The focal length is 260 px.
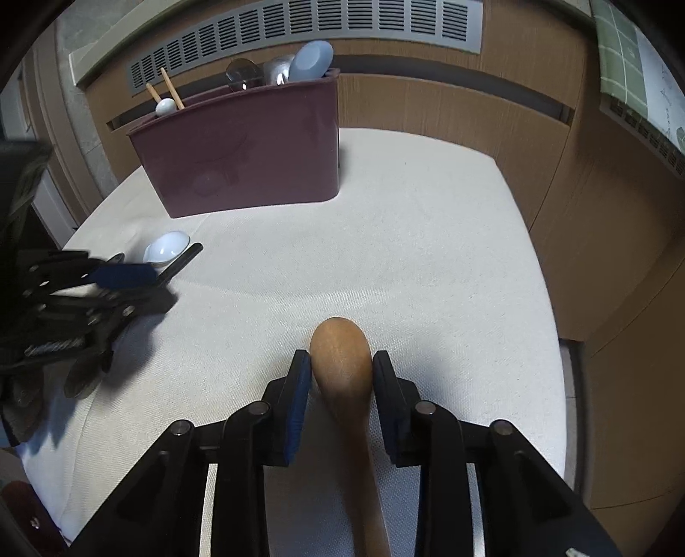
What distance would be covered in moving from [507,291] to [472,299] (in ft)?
0.099

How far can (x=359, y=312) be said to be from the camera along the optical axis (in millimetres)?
148

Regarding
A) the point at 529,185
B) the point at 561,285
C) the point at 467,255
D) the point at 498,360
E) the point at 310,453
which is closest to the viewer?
the point at 310,453

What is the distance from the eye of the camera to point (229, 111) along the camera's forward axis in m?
0.142

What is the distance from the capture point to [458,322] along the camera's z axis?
14.1 cm

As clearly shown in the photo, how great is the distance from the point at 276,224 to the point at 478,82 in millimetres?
308

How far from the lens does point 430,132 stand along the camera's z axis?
0.292 meters

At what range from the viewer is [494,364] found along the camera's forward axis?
0.123m

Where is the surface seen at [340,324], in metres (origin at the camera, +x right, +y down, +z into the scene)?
(-0.001, 0.016, 0.126)

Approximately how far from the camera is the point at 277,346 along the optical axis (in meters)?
0.137

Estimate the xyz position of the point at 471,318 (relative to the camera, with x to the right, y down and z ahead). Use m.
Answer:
(0.076, 0.016, 0.142)

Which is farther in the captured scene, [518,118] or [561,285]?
[561,285]

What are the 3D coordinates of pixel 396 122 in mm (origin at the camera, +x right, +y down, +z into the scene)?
(73, -223, 295)

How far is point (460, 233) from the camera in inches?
7.31

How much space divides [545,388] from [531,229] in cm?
34.9

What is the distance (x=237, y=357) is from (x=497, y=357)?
14.4cm

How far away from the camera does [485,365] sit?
0.406 ft

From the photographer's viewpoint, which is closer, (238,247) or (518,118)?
(238,247)

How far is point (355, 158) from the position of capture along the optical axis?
10.31 inches

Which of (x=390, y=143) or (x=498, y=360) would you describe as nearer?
(x=498, y=360)

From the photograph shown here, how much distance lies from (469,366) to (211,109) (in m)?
0.234

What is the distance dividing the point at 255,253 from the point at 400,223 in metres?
0.110

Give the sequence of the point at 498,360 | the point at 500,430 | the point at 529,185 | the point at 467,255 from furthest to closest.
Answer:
the point at 529,185 > the point at 467,255 > the point at 498,360 > the point at 500,430
